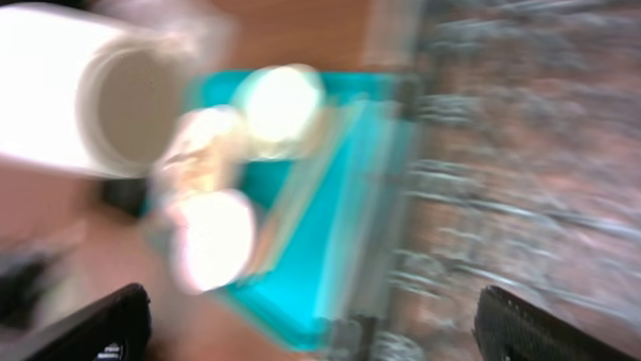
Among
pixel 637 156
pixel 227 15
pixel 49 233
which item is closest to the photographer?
pixel 637 156

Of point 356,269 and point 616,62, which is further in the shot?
point 356,269

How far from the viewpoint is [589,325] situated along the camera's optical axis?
226mm

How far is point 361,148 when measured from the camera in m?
0.37

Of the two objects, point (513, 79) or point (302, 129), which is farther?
point (302, 129)

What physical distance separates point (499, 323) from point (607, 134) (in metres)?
0.23

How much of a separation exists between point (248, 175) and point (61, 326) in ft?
1.34

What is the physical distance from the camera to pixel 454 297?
27.8cm

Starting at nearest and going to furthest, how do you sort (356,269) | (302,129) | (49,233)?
(356,269)
(302,129)
(49,233)

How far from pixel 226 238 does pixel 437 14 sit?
0.35 m

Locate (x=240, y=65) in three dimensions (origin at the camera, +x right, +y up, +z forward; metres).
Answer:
(-0.128, 0.185, 0.547)

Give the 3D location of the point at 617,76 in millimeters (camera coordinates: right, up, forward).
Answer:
(209, 73, 245)

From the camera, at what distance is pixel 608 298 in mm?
222

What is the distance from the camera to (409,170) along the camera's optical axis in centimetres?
31.2

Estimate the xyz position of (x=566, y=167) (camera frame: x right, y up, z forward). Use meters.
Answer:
(0.178, 0.010, 0.252)

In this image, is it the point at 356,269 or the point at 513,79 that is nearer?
the point at 513,79

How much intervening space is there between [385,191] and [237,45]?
0.39 m

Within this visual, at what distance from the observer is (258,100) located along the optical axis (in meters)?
0.44

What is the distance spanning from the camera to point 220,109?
1.778 feet

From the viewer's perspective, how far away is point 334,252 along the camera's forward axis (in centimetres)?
35.9

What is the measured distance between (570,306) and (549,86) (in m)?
0.16

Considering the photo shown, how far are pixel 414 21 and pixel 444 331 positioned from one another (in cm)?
25.9

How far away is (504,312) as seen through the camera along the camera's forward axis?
82 millimetres
